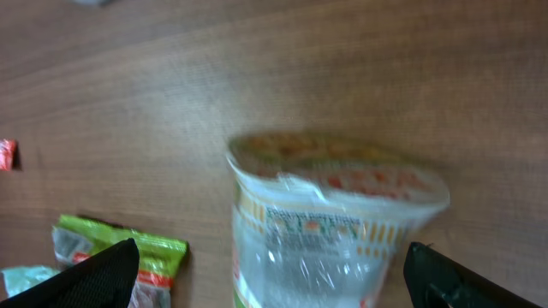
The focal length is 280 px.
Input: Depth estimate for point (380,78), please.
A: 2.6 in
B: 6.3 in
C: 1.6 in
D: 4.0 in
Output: B
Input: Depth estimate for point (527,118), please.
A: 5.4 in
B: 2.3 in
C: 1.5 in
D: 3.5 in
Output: A
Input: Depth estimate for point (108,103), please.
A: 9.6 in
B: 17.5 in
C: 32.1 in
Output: A
